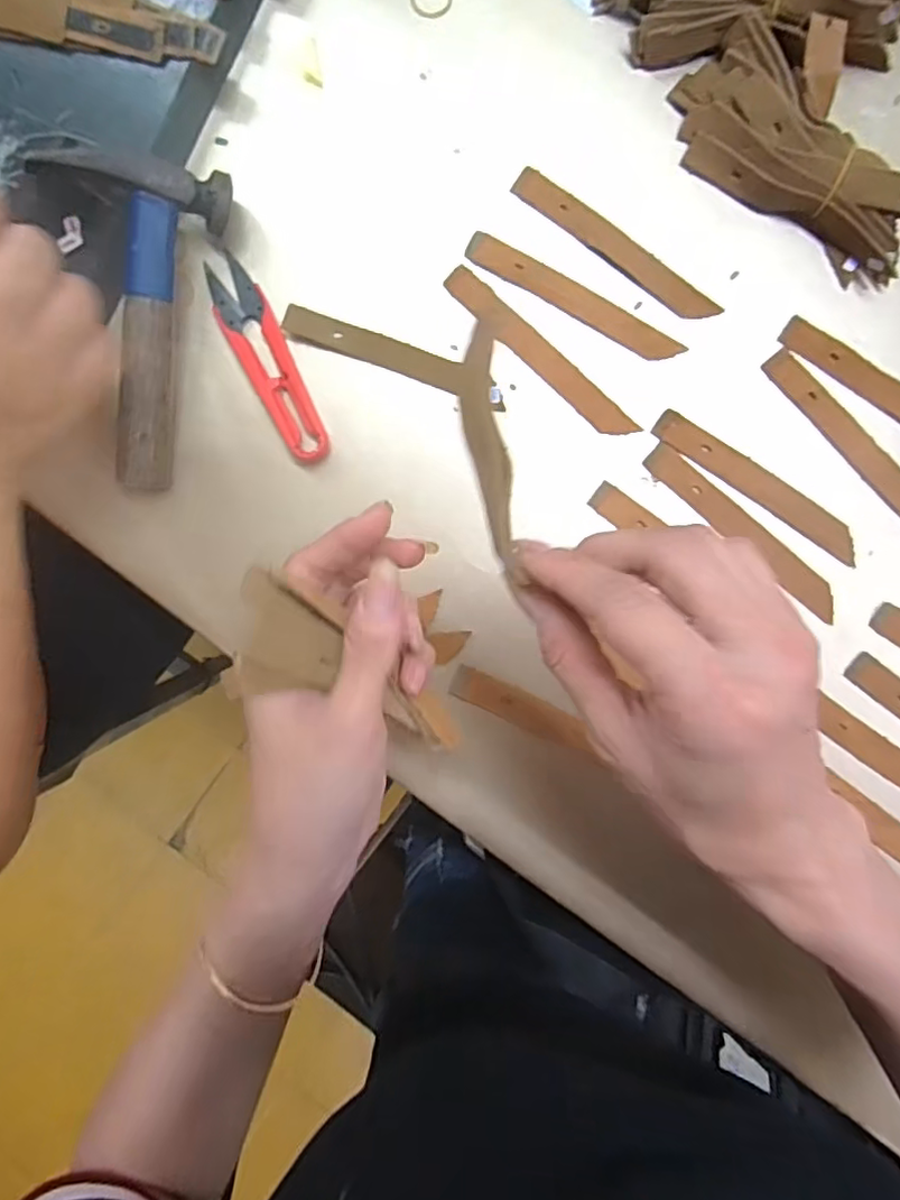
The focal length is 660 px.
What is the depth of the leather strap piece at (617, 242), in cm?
34.5
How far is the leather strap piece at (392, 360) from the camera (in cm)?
34.9
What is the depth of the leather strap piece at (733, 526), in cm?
34.5
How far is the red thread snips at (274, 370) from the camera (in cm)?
34.9
